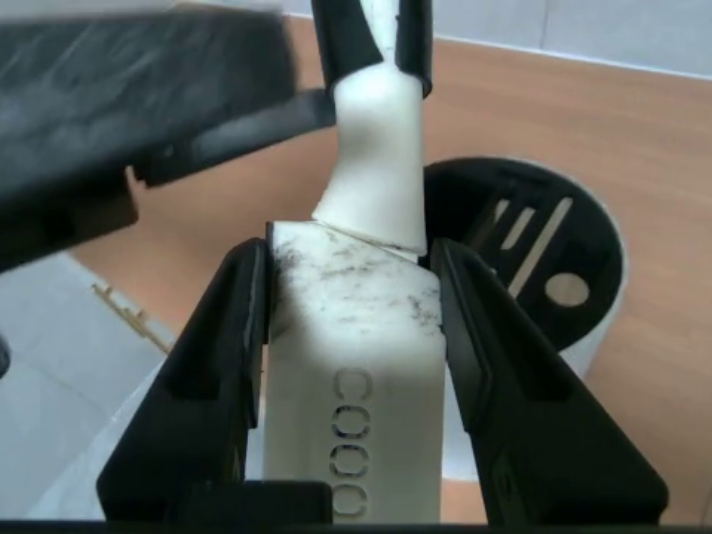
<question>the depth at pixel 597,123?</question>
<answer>around 620 millimeters</answer>
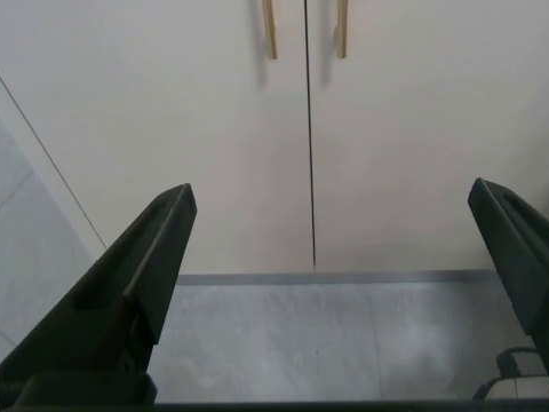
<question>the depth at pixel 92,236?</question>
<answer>around 714 millimeters</answer>
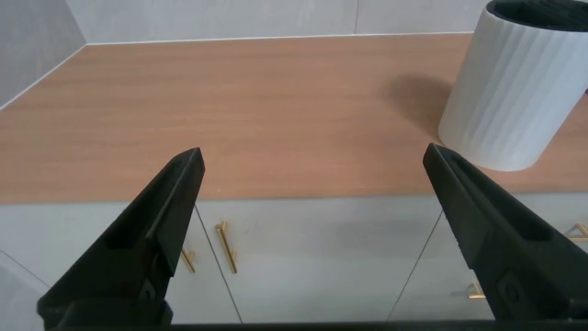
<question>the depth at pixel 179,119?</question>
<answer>around 538 millimeters</answer>
